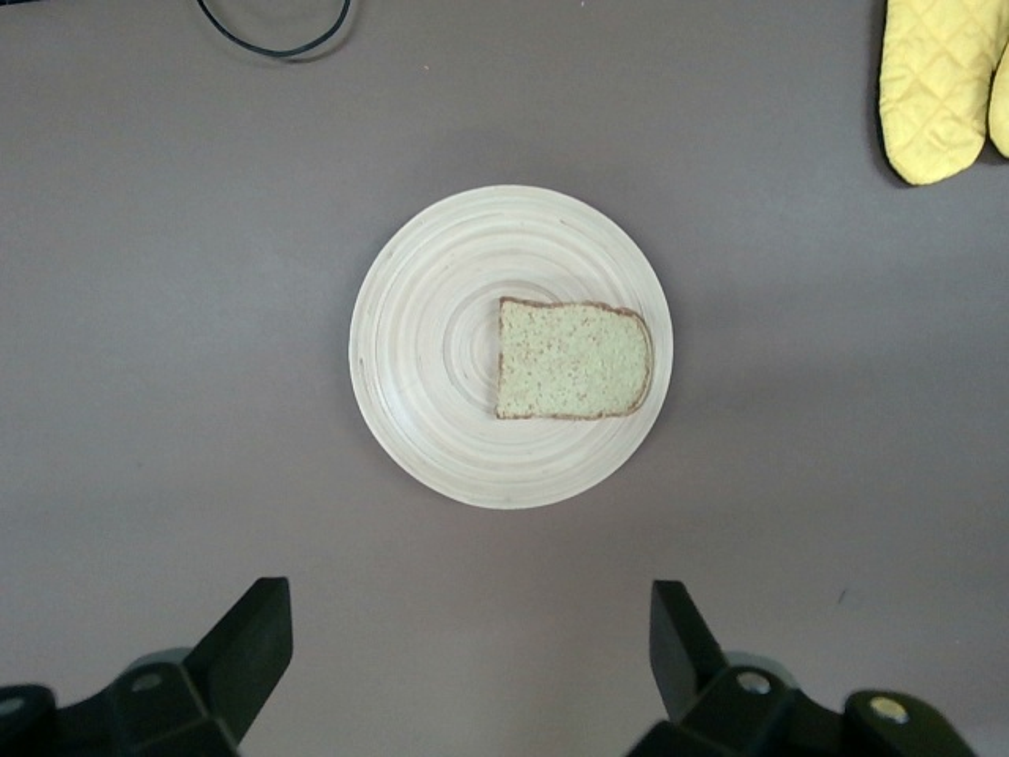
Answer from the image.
[INFO] camera-to-plate at (530, 243) distance (centimetres): 57.3
[INFO] true width of the plate at (530, 243) (centimetres): 30.4
